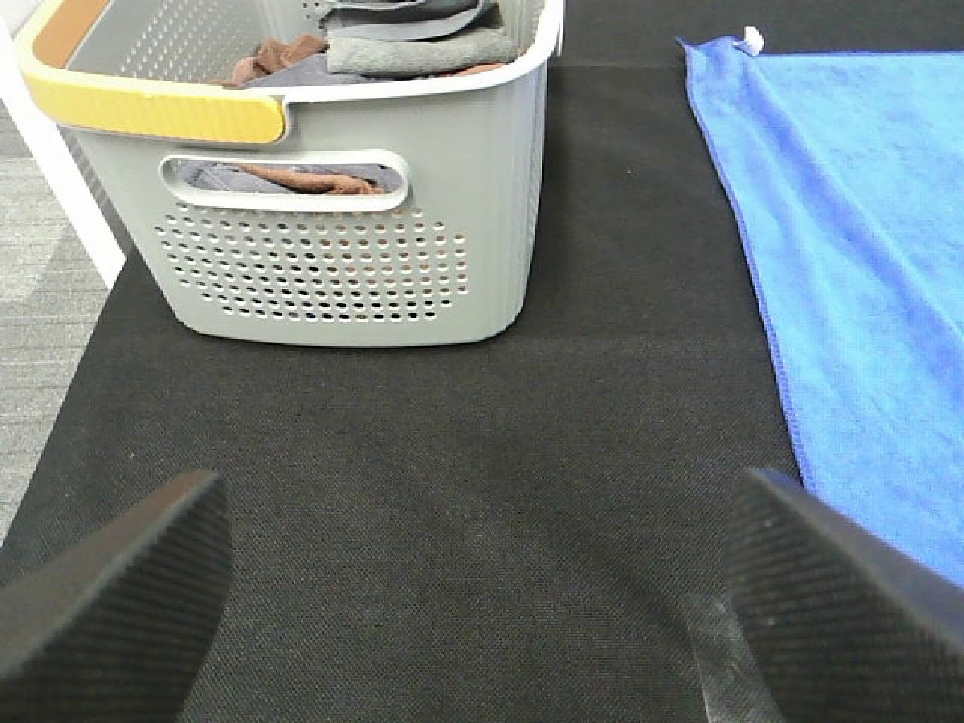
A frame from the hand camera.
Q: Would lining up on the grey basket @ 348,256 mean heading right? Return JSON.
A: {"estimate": false}
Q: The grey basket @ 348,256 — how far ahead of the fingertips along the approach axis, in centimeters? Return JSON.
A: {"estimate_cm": 29.1}
